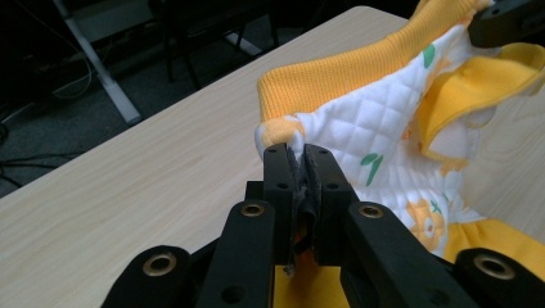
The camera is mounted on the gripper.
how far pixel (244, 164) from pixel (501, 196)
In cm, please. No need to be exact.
Around 27 centimetres

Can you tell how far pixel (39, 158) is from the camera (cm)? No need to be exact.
Around 130 centimetres

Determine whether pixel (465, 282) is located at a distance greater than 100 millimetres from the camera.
No

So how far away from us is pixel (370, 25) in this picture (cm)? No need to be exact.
Around 52 centimetres

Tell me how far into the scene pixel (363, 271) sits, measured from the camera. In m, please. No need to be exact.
Around 0.07 metres

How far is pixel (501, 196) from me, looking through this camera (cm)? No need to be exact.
Around 28 centimetres

